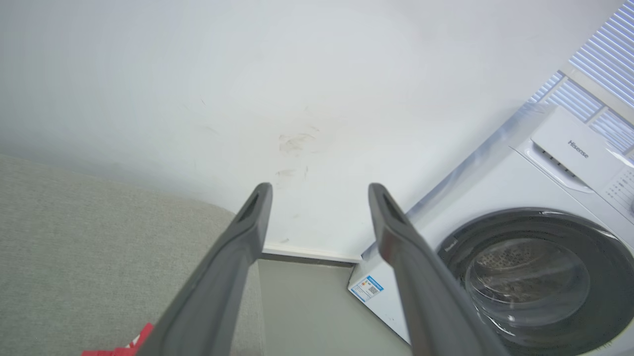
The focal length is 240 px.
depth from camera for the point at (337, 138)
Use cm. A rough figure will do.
Looks like 59 centimetres.

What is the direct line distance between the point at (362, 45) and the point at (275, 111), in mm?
Looks like 217 millimetres.

